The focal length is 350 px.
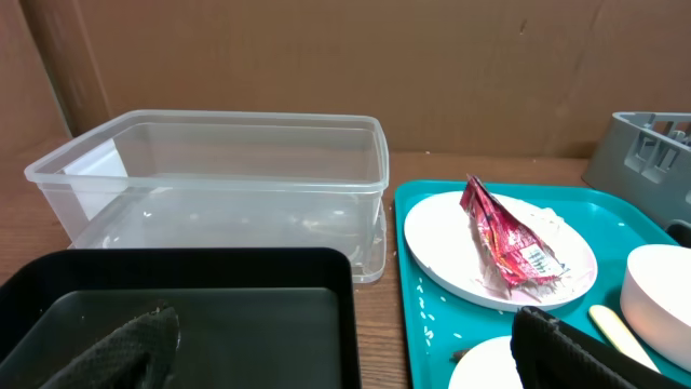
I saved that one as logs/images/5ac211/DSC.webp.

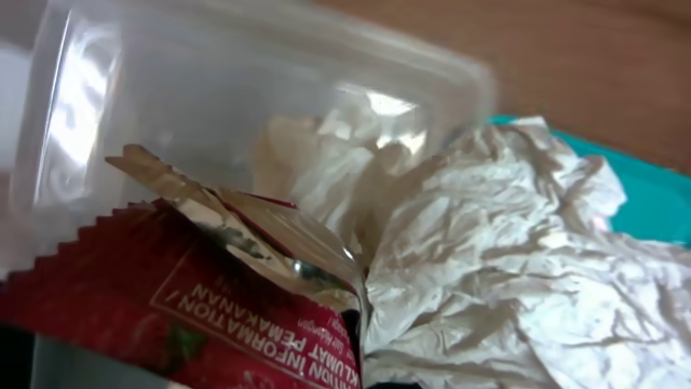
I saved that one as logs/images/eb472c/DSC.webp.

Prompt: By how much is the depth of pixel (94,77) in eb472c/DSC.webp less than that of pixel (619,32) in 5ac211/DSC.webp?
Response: 23.3 centimetres.

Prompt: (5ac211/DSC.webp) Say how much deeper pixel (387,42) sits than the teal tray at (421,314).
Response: 23.2 centimetres.

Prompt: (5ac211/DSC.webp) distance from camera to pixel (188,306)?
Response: 30.5 centimetres.

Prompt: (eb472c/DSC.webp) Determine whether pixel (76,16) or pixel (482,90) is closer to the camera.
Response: Pixel (76,16).

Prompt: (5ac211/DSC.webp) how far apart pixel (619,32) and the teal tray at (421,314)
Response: 52.2 centimetres.

